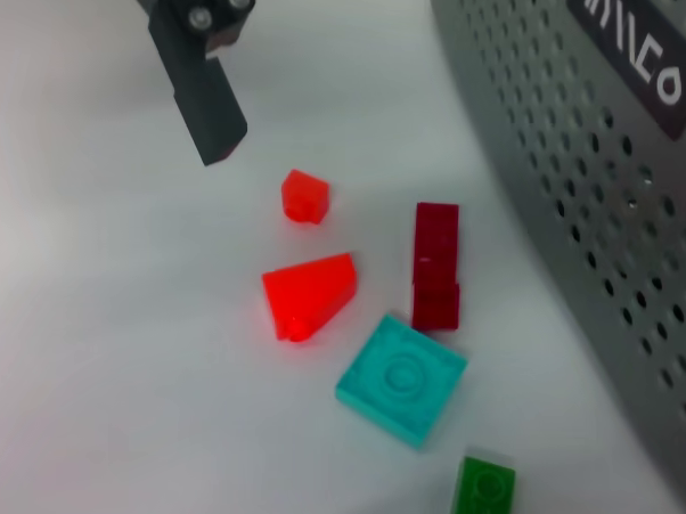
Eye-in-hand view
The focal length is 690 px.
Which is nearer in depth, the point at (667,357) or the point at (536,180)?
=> The point at (667,357) is closer to the camera.
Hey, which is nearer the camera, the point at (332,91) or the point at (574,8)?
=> It looks like the point at (574,8) is nearer.
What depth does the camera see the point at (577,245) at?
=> About 21.6 centimeters from the camera.
